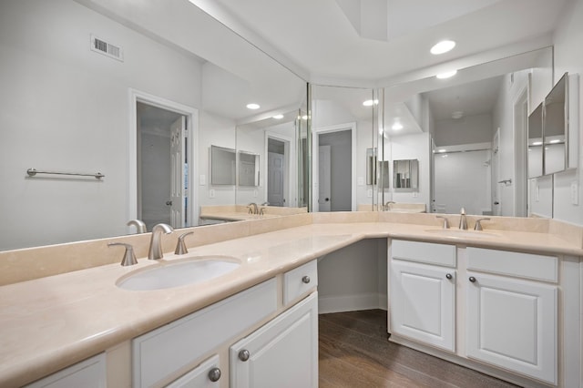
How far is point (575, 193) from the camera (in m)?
1.437
